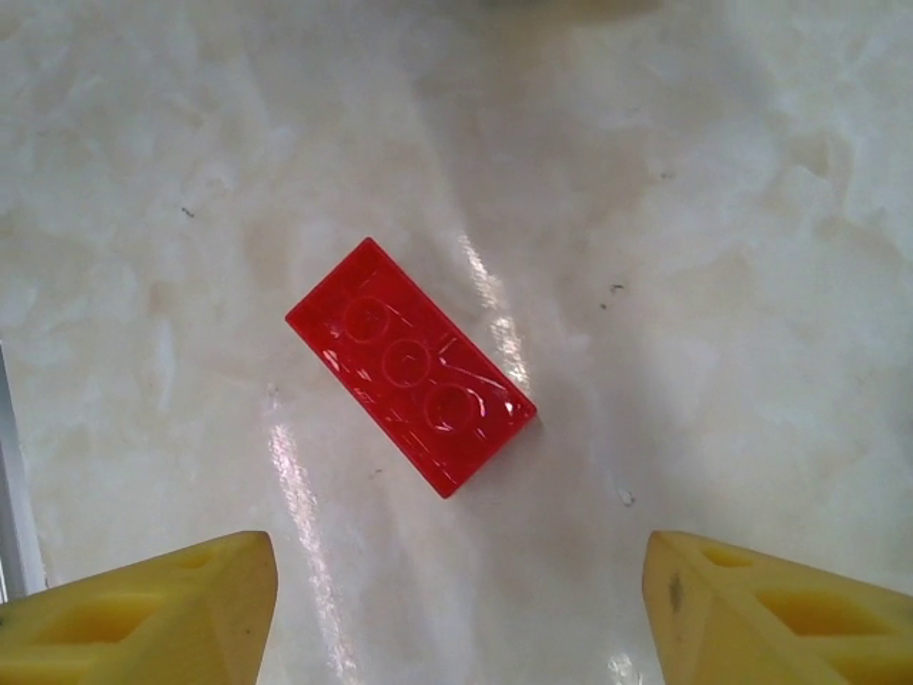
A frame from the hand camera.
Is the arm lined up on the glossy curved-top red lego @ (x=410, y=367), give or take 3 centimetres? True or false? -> true
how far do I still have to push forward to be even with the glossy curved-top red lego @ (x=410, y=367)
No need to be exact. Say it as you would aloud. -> six centimetres
